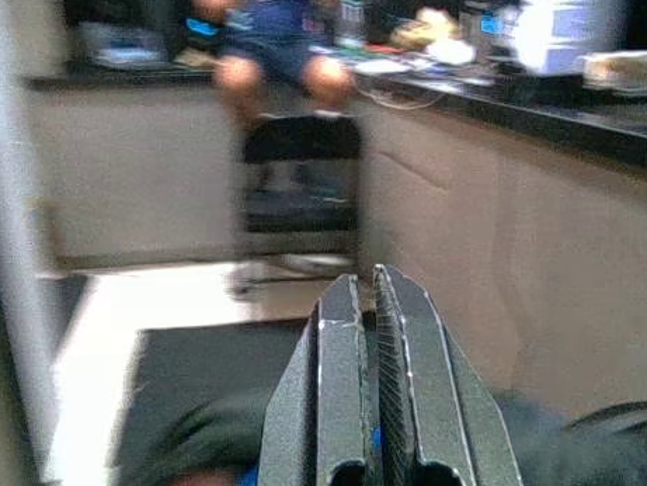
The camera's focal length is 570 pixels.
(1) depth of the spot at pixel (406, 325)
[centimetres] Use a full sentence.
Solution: From the lens, the spot at pixel (406, 325) is about 8.8 cm away.
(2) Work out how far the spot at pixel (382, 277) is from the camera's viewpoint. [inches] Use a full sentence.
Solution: The range from the camera to the spot at pixel (382, 277) is 4.4 in.
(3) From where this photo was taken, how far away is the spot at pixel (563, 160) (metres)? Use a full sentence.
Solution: The spot at pixel (563, 160) has a depth from the camera of 0.936 m.
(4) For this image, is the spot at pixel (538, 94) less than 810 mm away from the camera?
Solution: nope
